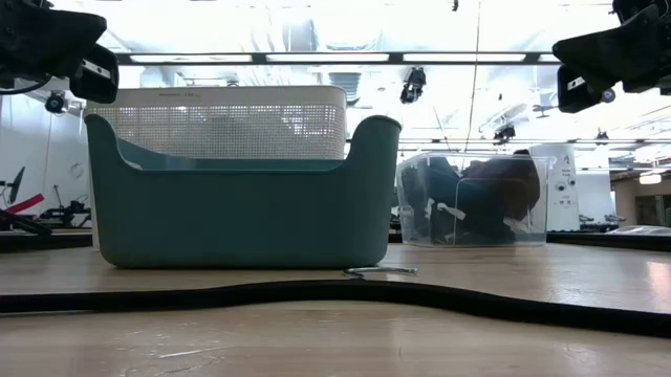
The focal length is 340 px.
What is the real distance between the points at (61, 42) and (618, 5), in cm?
55.6
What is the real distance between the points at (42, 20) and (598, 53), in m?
0.511
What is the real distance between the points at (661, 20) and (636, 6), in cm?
6.1
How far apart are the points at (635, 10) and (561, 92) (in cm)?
10.0
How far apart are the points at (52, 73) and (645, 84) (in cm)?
60.2
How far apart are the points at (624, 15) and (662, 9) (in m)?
0.037
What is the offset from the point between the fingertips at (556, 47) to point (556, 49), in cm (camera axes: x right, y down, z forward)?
-0.1, 0.3, -0.2
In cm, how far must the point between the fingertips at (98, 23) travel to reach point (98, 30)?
0.6
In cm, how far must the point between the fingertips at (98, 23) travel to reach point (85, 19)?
0.9
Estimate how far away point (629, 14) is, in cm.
35.6
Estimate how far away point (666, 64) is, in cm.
30.8
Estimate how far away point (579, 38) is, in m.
0.323
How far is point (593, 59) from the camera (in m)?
0.319
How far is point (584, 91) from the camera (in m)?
0.407
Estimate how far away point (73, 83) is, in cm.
38.6
